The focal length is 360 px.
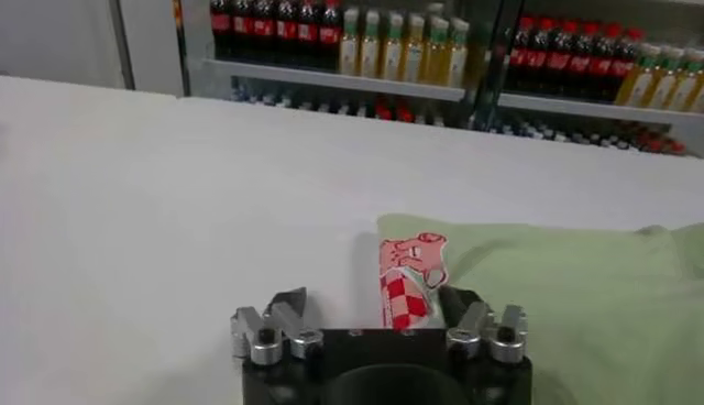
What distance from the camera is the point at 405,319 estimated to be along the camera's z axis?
25.5cm

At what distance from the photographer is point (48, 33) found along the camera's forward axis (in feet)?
5.695

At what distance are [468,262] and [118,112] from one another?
495 millimetres

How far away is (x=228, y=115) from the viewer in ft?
1.720

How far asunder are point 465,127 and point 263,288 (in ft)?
3.721

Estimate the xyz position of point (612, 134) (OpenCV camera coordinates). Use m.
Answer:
(1.050, -0.297, 1.453)

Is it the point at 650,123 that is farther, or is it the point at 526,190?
the point at 650,123

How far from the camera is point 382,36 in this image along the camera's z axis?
1.191 m

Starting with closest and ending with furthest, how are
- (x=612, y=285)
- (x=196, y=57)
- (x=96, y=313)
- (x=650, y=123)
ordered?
(x=96, y=313) → (x=612, y=285) → (x=196, y=57) → (x=650, y=123)

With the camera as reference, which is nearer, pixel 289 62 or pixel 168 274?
pixel 168 274

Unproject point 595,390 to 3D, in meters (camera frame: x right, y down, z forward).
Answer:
(0.145, 0.108, 0.214)

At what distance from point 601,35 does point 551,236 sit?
1173mm

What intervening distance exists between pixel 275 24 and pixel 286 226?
105.5 cm

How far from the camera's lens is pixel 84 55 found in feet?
5.849

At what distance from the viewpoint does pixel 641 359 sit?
0.232m

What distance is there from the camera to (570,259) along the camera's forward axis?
1.030 ft

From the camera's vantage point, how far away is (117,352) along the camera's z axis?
0.198 meters

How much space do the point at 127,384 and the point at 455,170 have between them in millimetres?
384

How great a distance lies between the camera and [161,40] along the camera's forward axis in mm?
1738

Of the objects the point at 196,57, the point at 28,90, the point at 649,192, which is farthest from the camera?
the point at 196,57

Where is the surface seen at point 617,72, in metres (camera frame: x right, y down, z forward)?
(0.874, -0.448, 1.183)

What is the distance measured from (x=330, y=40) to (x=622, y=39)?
3.072 ft

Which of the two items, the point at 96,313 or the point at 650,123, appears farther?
the point at 650,123
